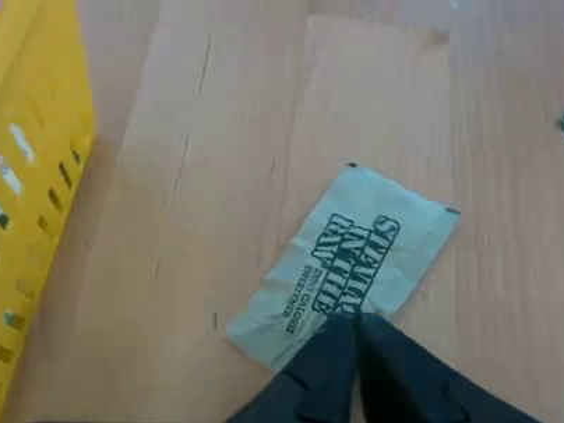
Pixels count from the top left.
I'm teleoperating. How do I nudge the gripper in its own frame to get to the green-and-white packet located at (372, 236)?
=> 1.0 cm right, 1.8 cm up and 2.0 cm forward
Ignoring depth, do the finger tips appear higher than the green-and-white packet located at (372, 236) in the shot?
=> no
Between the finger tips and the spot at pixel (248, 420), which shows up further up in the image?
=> the finger tips
